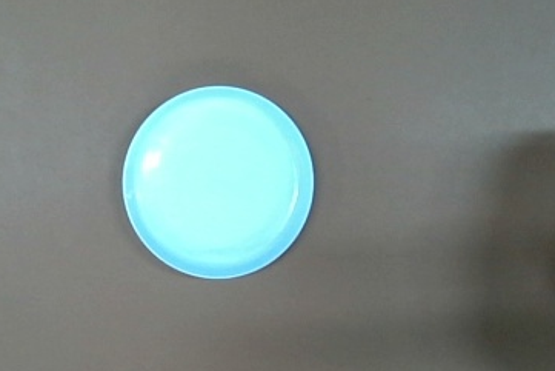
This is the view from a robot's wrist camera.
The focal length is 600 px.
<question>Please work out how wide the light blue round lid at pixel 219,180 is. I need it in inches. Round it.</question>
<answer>7 inches</answer>
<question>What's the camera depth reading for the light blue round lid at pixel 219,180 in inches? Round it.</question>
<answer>23 inches</answer>
